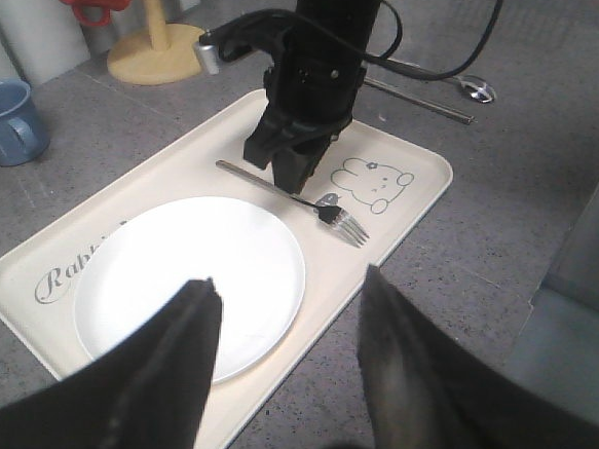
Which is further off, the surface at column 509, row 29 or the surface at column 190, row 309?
the surface at column 509, row 29
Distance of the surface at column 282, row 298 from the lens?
15.9 inches
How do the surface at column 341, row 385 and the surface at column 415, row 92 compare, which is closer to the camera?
the surface at column 341, row 385
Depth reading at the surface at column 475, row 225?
18.1 inches
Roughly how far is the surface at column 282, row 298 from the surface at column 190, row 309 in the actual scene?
12.1 inches
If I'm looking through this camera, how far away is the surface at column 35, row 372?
14.8 inches
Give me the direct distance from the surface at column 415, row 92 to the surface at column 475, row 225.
8.5 inches
